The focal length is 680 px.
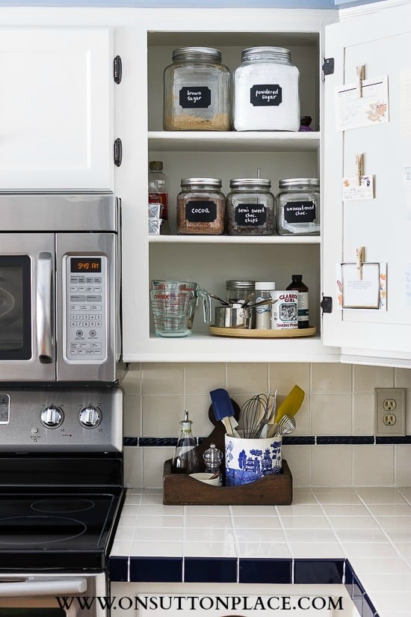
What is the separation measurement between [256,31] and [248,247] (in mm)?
602

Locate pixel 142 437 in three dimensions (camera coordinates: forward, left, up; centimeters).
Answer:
(202, 19, -38)

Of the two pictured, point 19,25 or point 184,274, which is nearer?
point 19,25

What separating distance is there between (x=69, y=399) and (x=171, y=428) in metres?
0.33

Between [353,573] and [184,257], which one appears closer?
[353,573]

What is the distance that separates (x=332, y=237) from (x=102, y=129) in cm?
63

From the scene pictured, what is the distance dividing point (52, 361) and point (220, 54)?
0.94 metres

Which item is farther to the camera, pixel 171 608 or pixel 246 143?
pixel 246 143

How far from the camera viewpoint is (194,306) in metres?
1.86

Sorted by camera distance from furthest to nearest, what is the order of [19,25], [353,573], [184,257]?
[184,257], [19,25], [353,573]

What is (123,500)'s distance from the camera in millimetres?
1879

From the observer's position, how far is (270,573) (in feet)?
4.85

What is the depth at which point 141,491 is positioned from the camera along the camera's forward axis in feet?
6.48

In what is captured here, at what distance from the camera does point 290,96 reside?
176 centimetres

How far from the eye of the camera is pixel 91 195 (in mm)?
1662

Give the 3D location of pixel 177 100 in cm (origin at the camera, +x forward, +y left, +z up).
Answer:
(178, 7, 54)

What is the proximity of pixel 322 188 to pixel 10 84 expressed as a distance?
82 cm

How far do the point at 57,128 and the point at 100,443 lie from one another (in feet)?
2.72

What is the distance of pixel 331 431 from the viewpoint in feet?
6.64

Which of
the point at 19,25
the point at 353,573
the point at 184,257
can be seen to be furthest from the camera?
the point at 184,257

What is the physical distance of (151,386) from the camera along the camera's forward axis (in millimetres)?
2020

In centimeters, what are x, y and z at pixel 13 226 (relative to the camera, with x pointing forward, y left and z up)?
(166, 47, 20)

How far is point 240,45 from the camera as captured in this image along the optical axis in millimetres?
1967
